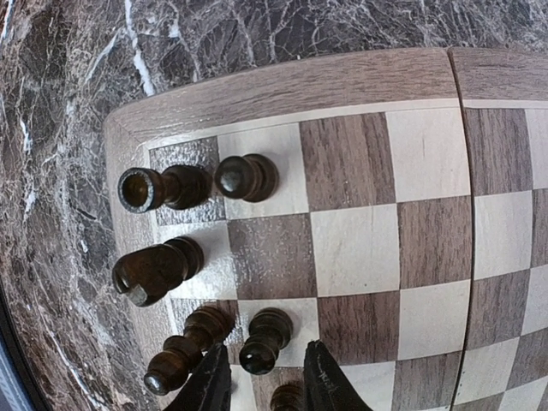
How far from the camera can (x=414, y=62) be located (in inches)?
3.34

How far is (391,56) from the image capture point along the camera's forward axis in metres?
0.09

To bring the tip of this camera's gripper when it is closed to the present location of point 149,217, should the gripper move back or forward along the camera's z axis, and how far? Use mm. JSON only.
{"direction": "forward", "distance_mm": 19}

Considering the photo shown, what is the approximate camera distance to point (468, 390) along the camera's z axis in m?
0.09

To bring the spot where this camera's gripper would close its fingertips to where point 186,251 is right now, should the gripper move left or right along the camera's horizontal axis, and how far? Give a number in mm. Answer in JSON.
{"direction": "left", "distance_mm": 28}

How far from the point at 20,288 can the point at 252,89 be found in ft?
0.78

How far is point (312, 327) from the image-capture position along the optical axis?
0.10 metres

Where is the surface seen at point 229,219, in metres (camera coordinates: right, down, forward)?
(-0.013, 0.005, 0.104)

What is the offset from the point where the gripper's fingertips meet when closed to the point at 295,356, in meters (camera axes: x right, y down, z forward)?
(0.011, 0.007, 0.010)

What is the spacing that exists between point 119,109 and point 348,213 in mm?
102

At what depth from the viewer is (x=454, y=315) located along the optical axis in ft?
0.29

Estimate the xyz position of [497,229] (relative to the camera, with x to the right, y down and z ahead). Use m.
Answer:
(0.084, 0.009, 0.083)

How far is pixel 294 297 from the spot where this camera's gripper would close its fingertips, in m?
0.02

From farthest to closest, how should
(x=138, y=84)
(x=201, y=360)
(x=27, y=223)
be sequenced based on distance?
(x=27, y=223) → (x=138, y=84) → (x=201, y=360)

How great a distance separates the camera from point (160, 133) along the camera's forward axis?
0.11 meters

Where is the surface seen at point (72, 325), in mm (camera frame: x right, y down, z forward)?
(-136, 84, 164)

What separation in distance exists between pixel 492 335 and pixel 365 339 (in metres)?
0.06

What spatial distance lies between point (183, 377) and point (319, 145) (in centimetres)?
8.6

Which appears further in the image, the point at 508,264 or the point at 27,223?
the point at 27,223

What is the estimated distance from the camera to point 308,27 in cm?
11.5

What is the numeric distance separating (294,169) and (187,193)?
3.7 centimetres

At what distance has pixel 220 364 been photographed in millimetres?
81

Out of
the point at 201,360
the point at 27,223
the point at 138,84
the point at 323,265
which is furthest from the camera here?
the point at 27,223

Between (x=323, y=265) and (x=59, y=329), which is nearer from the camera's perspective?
(x=323, y=265)

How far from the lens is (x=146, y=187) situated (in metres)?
0.08

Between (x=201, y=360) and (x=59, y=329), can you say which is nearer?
(x=201, y=360)

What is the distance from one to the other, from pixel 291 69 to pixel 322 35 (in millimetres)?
39
